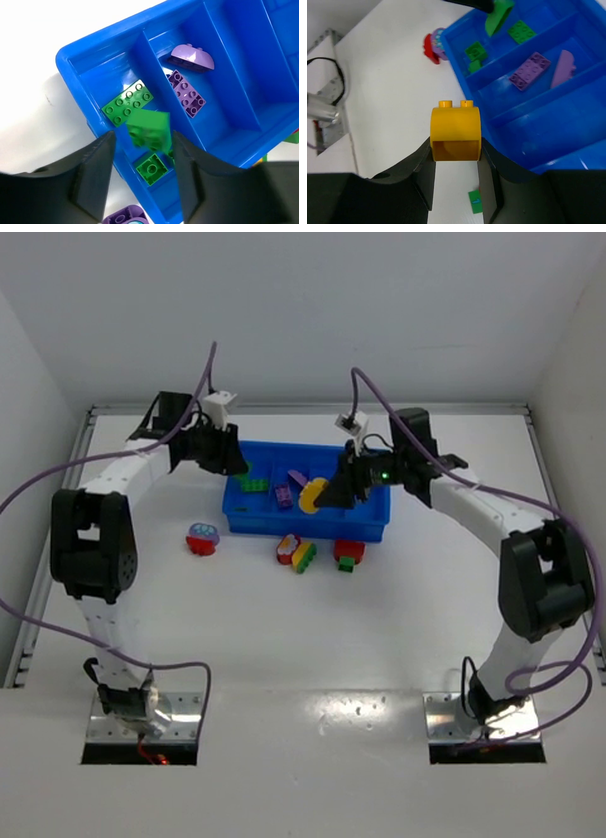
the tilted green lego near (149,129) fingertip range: 1.0 cm.
